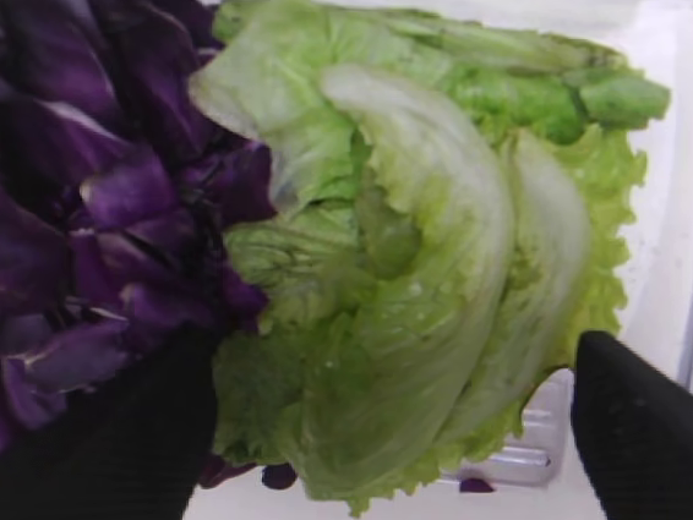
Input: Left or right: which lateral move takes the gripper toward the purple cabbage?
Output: left
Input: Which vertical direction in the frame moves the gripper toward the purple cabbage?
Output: up
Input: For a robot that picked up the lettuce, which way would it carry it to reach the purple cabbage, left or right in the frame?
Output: left
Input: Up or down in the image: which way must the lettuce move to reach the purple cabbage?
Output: up
